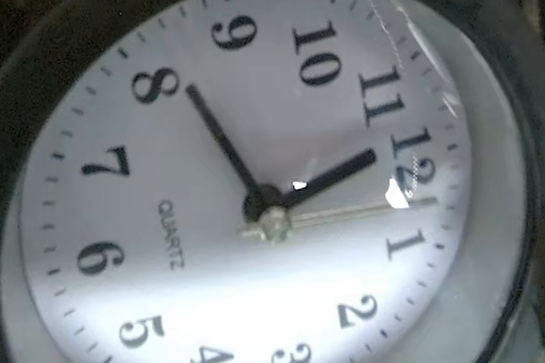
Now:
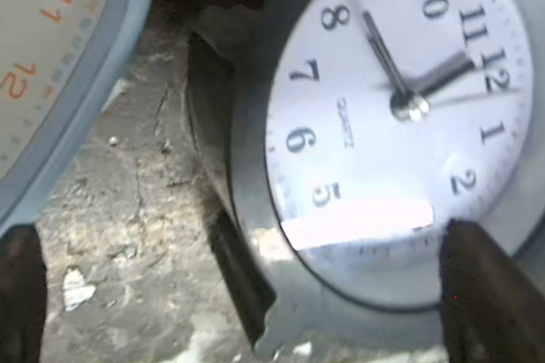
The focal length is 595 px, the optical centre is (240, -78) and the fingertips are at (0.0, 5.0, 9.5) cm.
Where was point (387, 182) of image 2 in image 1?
[238, 312]
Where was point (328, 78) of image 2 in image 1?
[143, 172]
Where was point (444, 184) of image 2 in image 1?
[328, 314]
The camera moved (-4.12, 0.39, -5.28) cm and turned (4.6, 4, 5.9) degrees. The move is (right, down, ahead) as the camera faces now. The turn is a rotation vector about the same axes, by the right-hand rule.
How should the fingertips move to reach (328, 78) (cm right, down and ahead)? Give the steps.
In image 1: (143, 172)
Lens distortion: small
With the camera's turn undone = (143, 172) rotated by (-4.6, -4, -5.9) degrees = (125, 245)
Disparity in x = 125 - 328 = -203 px
Pixels from centre = 125 - 240 = -115 px
Depth = (focal length * move right - pixels from centre * move ahead) / disparity = (595 * (-4.12) - (-115) * (-5.28)) / (-203) = (-2451.4 - 607.2) / (-203) = -3058.6 / (-203) = 15.1 cm
Right of the camera ~ 2.2 cm
Down from the camera ~ 3.7 cm
Offset = (right, down, depth) - fingertips = (2.2, 3.7, 15.1) - (0.0, 5.0, 9.5) = (2.2, -1.3, 5.6) cm
Is that point where the fingertips would close? no
